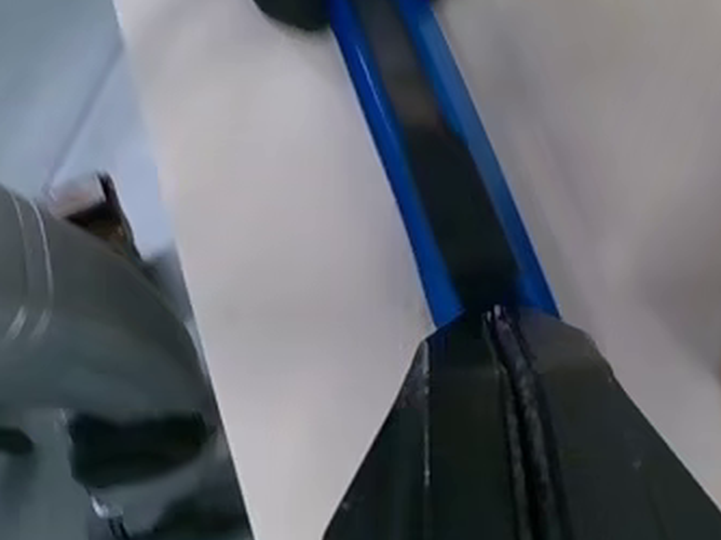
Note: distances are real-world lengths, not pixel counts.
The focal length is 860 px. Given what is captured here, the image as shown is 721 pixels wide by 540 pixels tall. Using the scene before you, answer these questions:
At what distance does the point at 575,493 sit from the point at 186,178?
0.095 metres

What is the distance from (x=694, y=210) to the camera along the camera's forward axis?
4.64 inches

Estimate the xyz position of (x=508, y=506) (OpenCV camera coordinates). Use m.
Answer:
(0.011, 0.017, 0.062)

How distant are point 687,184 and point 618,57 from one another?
0.027 m

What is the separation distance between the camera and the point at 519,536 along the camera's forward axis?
61mm

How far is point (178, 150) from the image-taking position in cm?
14.3

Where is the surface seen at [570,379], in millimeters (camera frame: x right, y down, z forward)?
(18, 9, 71)

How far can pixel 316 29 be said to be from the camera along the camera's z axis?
14.5cm

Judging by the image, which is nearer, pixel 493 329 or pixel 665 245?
pixel 493 329

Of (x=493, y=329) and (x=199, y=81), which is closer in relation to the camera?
(x=493, y=329)

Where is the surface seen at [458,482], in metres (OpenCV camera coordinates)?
(0.007, 0.016, 0.063)

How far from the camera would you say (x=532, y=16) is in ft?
0.464

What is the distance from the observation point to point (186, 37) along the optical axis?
154 mm

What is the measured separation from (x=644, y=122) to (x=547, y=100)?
1.6cm

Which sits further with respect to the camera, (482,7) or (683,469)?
(482,7)

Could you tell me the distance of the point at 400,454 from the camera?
6.8 centimetres

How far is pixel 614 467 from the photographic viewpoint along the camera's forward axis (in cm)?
6.4

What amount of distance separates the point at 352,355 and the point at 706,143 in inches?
2.41

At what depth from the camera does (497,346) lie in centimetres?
8.1

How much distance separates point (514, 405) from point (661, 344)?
4.5cm

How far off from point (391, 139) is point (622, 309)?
39mm
